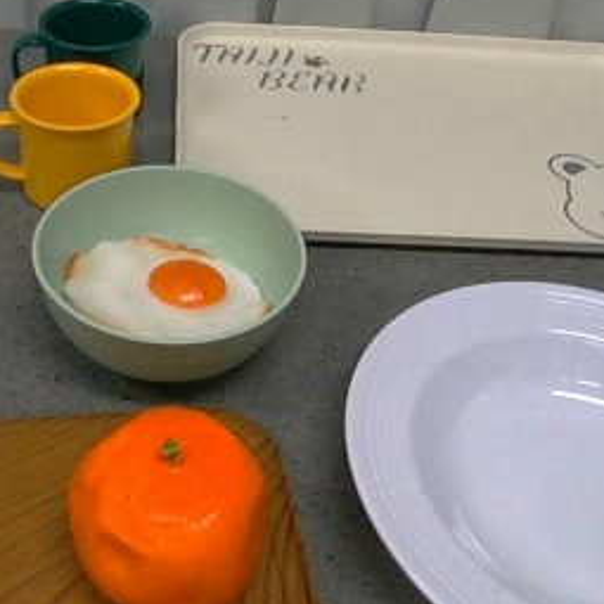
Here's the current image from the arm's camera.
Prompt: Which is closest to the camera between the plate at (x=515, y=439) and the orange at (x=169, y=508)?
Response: The orange.

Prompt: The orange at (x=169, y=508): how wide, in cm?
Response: ~7.3 centimeters.

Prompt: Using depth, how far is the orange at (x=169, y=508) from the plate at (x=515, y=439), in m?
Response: ~0.196 meters.

